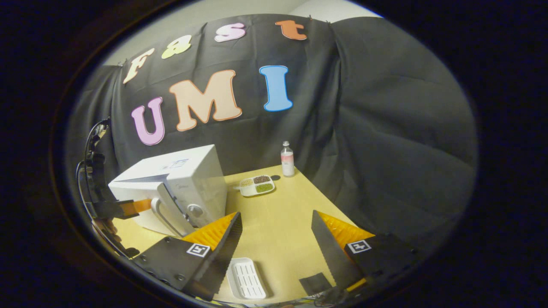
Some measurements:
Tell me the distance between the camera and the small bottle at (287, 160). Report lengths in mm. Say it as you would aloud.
Six hundred fifty-seven millimetres
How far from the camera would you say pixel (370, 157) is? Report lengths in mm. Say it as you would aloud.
Six hundred twenty-four millimetres
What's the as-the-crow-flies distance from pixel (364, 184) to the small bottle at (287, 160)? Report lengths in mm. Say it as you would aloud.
Five hundred ten millimetres
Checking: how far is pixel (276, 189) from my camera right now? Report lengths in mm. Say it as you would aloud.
Six hundred one millimetres
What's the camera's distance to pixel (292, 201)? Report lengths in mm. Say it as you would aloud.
Five hundred one millimetres
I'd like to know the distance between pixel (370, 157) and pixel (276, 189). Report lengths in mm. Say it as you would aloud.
Five hundred forty-three millimetres
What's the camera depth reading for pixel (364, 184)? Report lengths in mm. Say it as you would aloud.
Six hundred ninety-one millimetres
